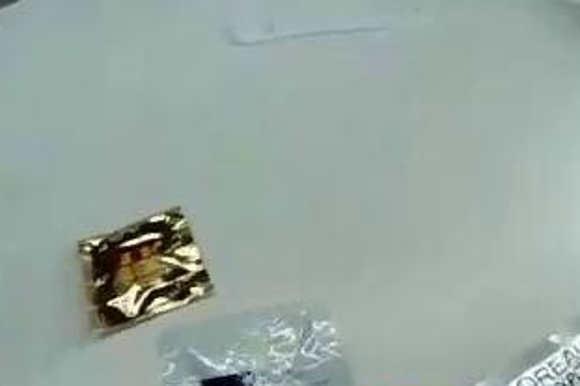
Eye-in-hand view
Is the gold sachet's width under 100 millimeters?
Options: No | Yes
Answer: Yes
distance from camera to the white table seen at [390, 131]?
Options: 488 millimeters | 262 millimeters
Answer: 262 millimeters
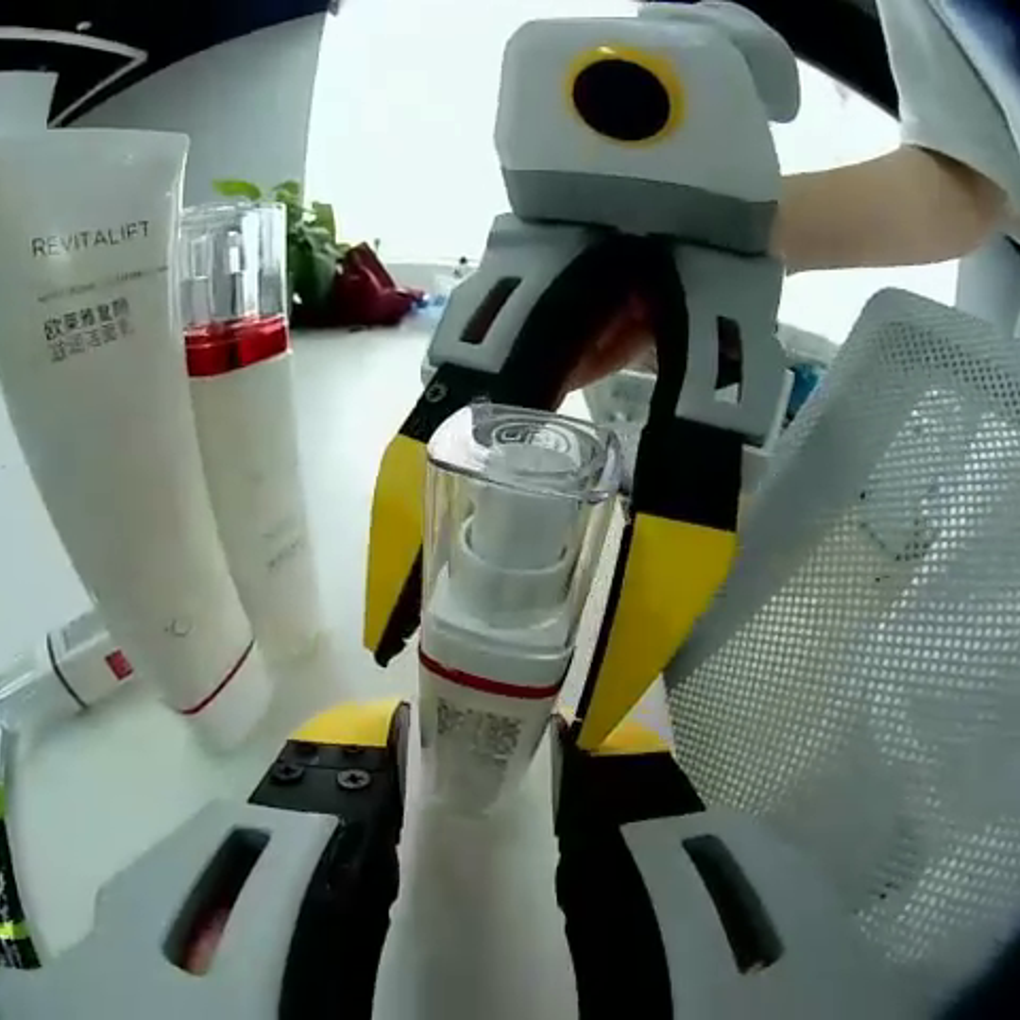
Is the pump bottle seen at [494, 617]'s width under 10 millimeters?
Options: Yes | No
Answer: No
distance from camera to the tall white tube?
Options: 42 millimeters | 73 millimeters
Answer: 73 millimeters
